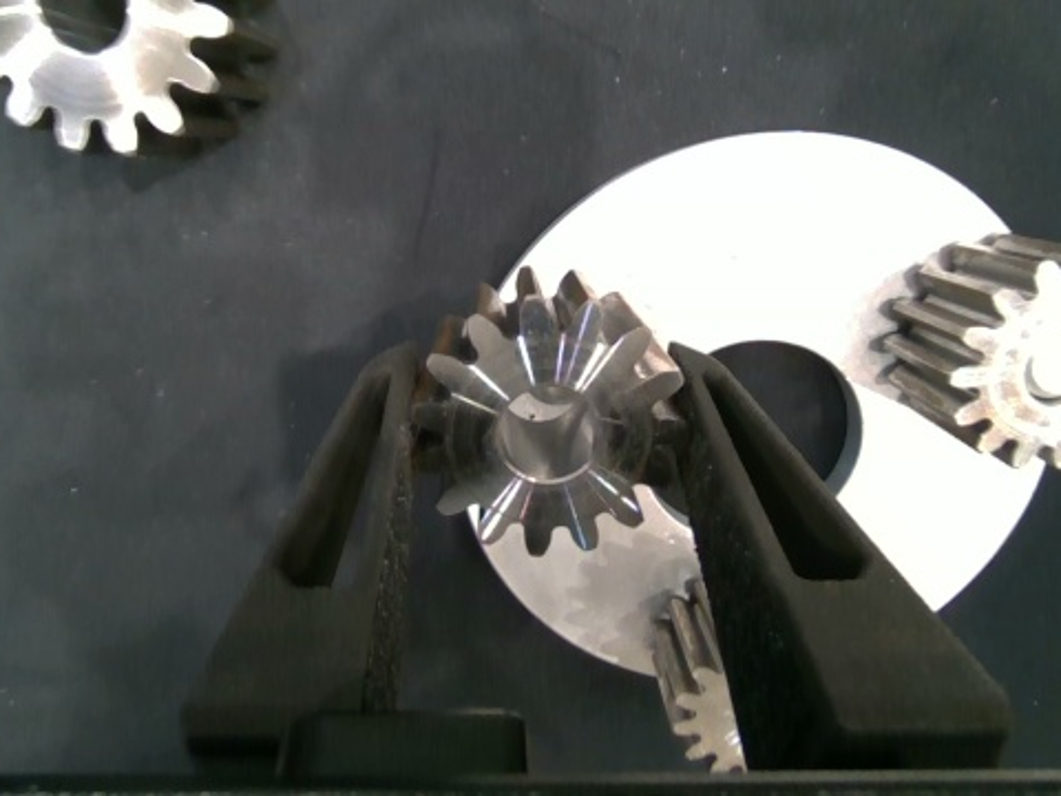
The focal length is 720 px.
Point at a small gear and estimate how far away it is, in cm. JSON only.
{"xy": [1031, 343], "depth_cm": 13.5}
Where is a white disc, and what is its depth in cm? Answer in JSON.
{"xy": [757, 239], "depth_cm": 14.5}
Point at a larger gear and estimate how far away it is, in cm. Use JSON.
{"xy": [102, 87], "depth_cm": 12.8}
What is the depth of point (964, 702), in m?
0.064
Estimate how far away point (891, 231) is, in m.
0.143
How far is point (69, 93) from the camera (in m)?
0.129
